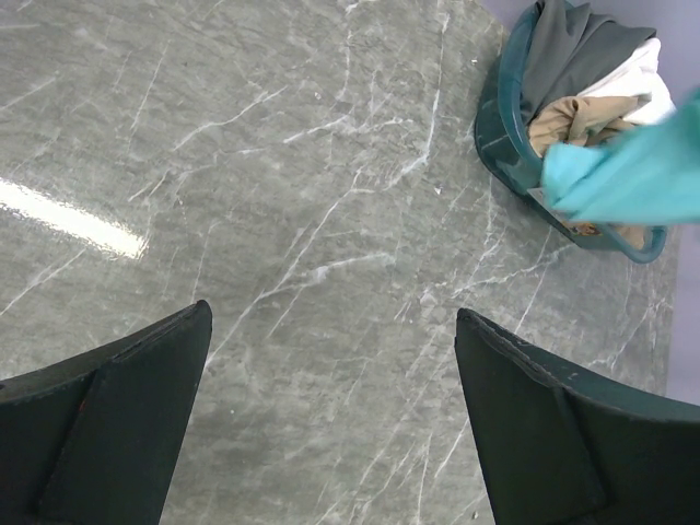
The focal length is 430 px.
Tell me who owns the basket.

I can't tell who owns the basket from the photo.

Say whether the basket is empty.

No, the basket isn't empty.

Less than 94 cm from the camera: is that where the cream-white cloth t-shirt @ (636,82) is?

Yes

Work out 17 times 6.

17 times 6 is 102.

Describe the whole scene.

The camera looks down at a shiny grey floor with white, marble-like veins, with two dark gripper fingers at the bottom. In the upper right, a dark teal basket holds grey, white and tan fabric, and a blurry turquoise cloth is in front of it. A pale purple surface shows along the right side.

